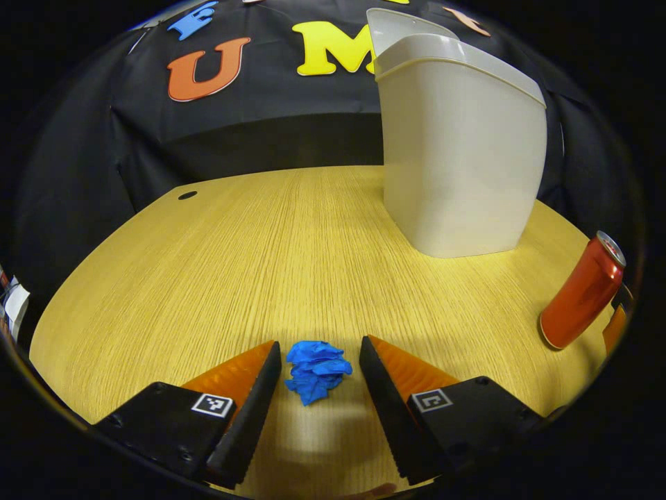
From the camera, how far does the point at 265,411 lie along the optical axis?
0.274 ft

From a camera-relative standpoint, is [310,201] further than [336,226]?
Yes

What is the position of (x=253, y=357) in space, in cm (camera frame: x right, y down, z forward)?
(-4.6, 7.2, 11.0)

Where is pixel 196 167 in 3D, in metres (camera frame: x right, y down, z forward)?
(-0.406, -0.290, 0.533)

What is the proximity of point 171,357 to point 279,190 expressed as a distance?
1.284ft

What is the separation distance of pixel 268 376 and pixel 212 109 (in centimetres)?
69.3

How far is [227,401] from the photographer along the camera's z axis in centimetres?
5.9

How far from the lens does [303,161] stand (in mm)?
565

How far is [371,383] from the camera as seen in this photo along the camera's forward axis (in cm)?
10.8

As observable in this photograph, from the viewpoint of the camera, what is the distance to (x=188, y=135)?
1.520 ft

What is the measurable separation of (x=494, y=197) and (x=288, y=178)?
446 millimetres

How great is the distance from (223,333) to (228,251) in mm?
131

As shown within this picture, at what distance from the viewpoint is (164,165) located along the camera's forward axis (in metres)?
0.507

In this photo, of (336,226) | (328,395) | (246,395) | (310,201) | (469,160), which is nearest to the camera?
(246,395)

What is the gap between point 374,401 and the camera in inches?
3.77

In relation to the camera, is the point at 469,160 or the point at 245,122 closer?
the point at 469,160

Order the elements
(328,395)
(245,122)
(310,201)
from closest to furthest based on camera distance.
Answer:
(328,395)
(310,201)
(245,122)

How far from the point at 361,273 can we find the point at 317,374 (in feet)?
0.402

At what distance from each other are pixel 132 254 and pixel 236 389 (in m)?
0.335

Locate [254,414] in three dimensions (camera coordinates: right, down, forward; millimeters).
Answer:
(-34, 84, 68)

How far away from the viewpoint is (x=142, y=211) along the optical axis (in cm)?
41.3

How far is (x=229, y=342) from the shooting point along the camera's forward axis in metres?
0.147

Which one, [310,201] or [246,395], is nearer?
[246,395]
